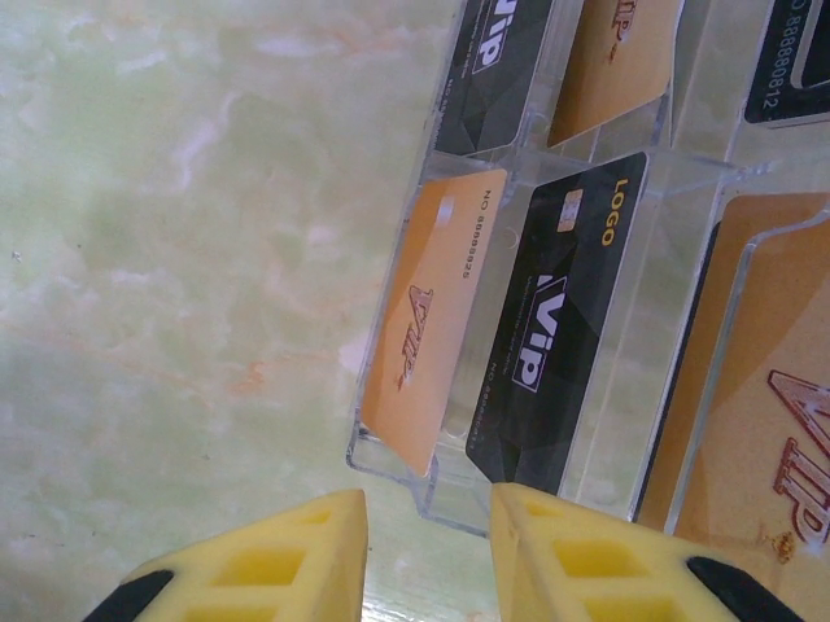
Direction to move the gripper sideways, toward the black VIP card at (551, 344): right.
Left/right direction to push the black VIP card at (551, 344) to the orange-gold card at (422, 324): left.
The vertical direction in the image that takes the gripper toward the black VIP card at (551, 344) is up.
